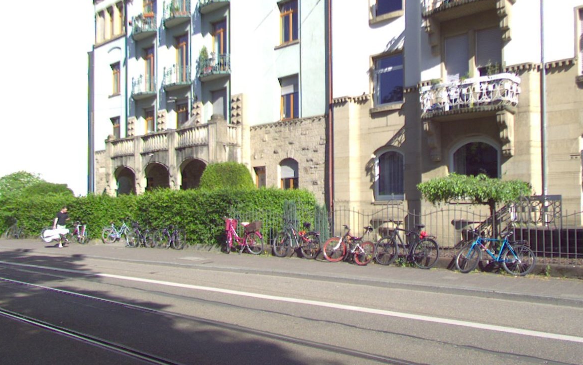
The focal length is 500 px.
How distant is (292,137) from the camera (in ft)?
73.7

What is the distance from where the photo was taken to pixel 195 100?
26.2 m

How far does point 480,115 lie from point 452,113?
3.09 ft

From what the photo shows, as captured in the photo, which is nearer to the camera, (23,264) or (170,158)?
(23,264)

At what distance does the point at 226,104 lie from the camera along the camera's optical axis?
81.5 feet

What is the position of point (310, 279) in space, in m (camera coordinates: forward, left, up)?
(10.87, -0.41, -2.05)

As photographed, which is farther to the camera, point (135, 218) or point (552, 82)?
point (135, 218)

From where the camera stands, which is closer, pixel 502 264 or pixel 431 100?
pixel 502 264

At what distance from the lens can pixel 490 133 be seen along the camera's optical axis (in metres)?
16.4

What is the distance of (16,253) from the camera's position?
804 inches

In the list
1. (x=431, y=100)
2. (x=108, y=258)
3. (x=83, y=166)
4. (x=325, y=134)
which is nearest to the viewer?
(x=108, y=258)

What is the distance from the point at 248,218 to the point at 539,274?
30.9 feet

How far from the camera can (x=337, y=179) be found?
20516 millimetres

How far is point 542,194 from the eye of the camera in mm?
15598

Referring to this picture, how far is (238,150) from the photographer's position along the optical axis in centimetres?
2389

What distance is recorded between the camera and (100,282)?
10.9 metres

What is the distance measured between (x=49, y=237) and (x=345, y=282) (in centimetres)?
1484

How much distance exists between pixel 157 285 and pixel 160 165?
1605cm

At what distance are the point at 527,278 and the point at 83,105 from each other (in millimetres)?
37237

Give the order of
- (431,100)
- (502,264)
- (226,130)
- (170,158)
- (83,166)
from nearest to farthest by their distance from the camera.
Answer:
(502,264)
(431,100)
(226,130)
(170,158)
(83,166)

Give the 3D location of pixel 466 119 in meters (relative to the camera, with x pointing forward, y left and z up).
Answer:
(16.86, -5.93, 2.06)

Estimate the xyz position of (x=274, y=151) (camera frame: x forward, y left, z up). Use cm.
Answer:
(2314, 78, 138)

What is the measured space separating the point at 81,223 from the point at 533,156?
60.3ft
